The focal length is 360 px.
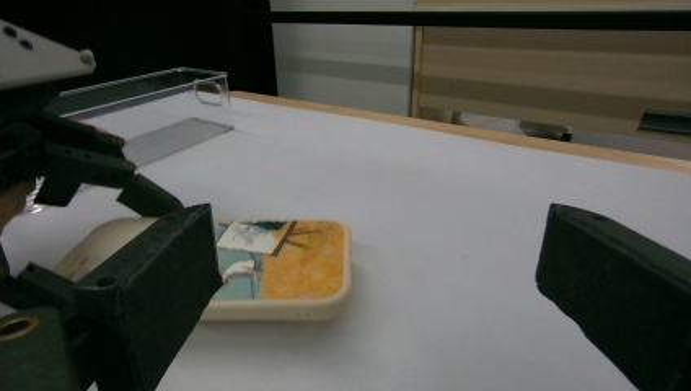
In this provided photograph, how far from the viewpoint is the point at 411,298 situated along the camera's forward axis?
21.1cm

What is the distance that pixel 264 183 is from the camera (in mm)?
345

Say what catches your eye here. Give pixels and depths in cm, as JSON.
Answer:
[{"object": "tray", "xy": [154, 105], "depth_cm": 38.5}, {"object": "case", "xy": [286, 261], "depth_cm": 19.5}]

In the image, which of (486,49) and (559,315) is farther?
(486,49)

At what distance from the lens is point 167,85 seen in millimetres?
470

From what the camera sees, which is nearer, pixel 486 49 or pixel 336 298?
pixel 336 298

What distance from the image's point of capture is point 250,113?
55.0 cm

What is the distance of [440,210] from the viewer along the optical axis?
29.2 cm

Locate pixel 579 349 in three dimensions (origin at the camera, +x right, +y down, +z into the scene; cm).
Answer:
(11.8, 7.7, 17.6)

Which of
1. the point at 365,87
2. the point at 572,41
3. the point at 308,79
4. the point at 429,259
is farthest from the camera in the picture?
the point at 308,79

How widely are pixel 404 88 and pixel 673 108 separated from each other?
90.2cm

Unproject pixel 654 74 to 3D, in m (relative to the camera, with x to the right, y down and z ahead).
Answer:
(0.961, -0.377, 1.092)

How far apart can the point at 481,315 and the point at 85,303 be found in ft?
0.628

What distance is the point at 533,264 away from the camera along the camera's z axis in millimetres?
231

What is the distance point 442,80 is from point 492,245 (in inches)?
53.06

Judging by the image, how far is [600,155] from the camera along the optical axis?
419 millimetres

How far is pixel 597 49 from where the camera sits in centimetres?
113.8

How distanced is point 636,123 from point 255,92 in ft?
4.679
